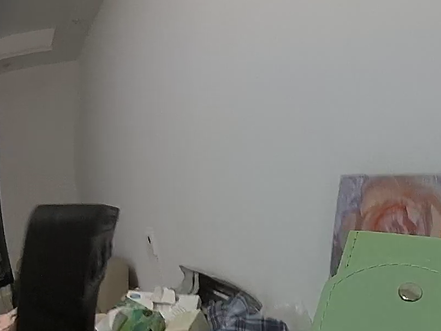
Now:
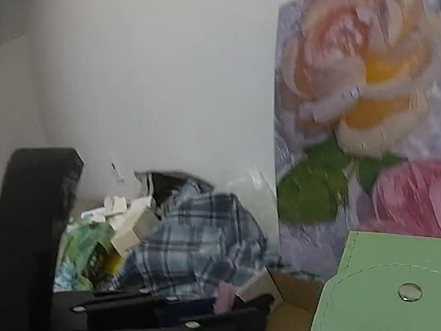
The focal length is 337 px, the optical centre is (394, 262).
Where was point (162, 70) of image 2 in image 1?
[219, 181]
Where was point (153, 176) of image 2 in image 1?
[199, 275]
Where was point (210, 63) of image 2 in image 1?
[269, 196]
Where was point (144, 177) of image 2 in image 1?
[189, 273]
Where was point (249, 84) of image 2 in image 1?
[304, 229]
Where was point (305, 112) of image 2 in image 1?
hidden
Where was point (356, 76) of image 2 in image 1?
hidden
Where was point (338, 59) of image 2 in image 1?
hidden
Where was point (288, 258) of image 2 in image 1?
out of view
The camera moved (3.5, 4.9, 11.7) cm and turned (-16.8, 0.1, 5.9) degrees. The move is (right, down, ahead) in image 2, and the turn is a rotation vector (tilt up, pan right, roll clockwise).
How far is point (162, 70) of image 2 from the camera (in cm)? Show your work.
In image 1: (219, 181)
Lens distortion: too large to triangulate
Depth by eye ≈ 42.6 cm
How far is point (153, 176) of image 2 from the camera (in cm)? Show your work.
In image 1: (199, 275)
Lens distortion: too large to triangulate
Depth by eye ≈ 48.9 cm
